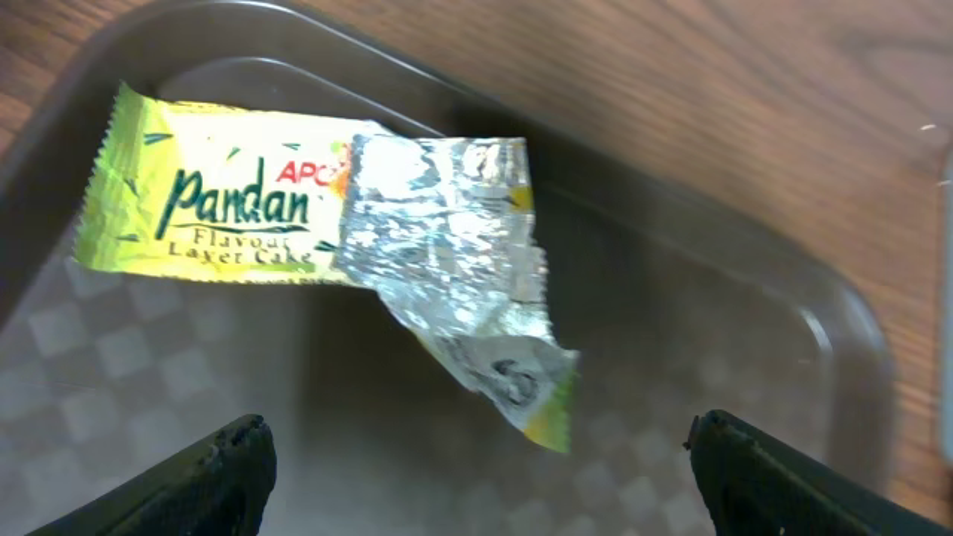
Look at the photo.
the wrapper near x=240, y=195 in-plane TCP correction: 7.1 centimetres left; 2.8 centimetres up.
the wrapper near x=240, y=195 approach depth from the gripper tips: 6.9 centimetres.
TCP to the brown tray near x=712, y=322 along tool axis: 8.8 centimetres.
hand lateral shift for the brown tray near x=712, y=322: 9.1 centimetres right.
